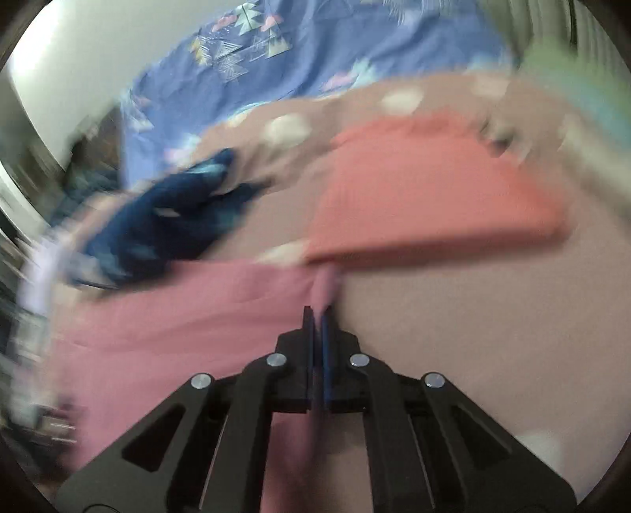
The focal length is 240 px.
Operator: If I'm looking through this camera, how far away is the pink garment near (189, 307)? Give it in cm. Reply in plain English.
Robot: 16.4 centimeters or so.
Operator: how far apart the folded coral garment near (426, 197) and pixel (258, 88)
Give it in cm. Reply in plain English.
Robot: It's about 69.7 centimeters.
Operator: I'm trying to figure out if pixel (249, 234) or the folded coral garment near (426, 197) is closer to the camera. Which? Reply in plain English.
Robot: That would be the folded coral garment near (426, 197).
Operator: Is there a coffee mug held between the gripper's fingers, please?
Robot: No, there is no coffee mug between the gripper's fingers.
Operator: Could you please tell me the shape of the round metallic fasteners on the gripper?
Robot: They look like small circles.
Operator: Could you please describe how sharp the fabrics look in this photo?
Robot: Blurry and soft
